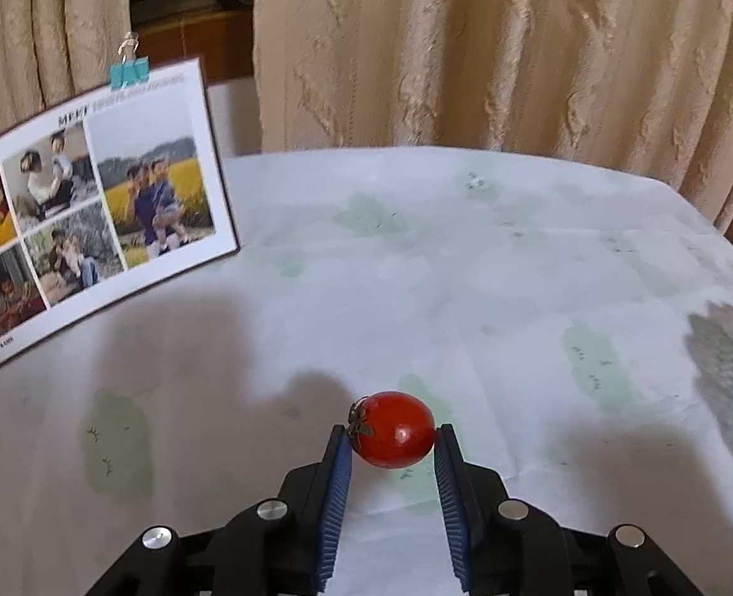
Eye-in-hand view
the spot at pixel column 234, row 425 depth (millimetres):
170
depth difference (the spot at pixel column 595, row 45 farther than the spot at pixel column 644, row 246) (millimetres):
120
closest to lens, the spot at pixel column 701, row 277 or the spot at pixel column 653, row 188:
spot at pixel column 701, row 277
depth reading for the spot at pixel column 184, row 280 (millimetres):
243
